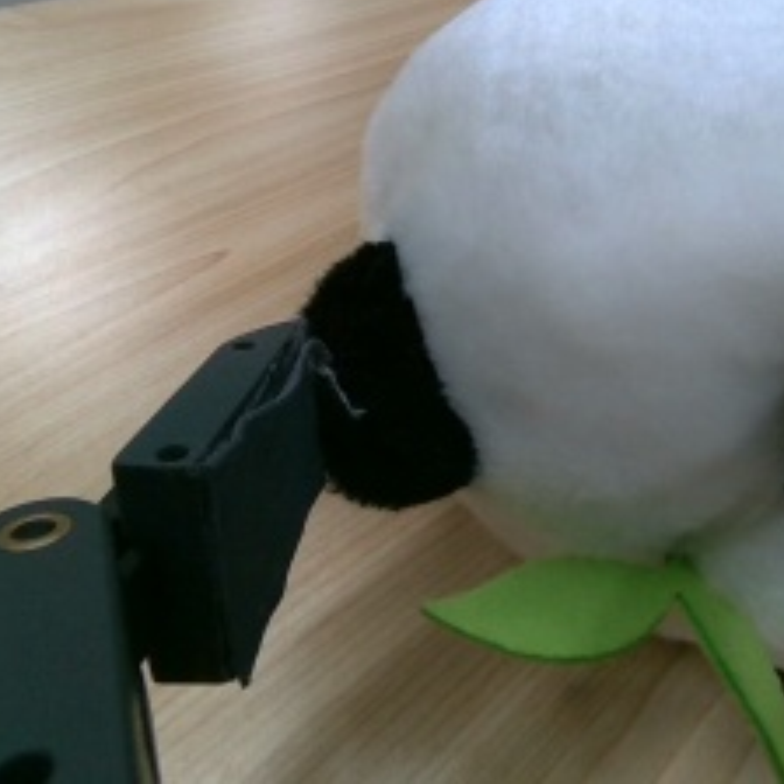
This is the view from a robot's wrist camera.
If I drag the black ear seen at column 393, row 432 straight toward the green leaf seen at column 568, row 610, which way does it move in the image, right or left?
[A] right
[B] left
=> [A] right
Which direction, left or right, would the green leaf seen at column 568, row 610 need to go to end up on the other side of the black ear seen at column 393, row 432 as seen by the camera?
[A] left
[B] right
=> [A] left
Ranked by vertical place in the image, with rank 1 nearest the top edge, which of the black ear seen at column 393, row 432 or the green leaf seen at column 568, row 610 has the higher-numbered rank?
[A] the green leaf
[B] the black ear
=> [A] the green leaf
